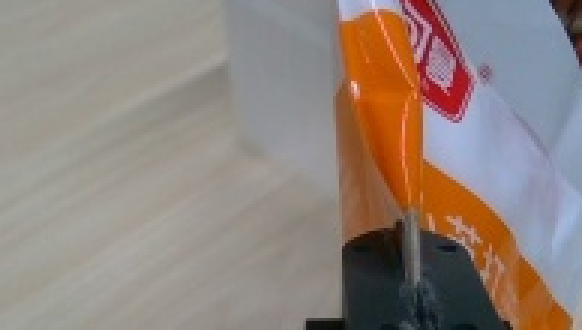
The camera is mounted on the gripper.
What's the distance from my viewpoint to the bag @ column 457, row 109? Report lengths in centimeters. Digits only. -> 13.7
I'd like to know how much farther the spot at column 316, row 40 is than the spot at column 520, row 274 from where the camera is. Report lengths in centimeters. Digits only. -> 10.5
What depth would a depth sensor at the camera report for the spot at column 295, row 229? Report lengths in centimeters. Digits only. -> 30.6
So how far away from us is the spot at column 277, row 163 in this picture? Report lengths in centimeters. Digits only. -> 33.5
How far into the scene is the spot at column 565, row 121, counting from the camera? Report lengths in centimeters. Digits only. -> 17.0
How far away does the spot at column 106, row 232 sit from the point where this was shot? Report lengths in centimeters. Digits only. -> 29.8
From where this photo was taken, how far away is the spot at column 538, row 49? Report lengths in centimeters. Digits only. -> 16.1
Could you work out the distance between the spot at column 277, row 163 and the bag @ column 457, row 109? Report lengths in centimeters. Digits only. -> 20.3
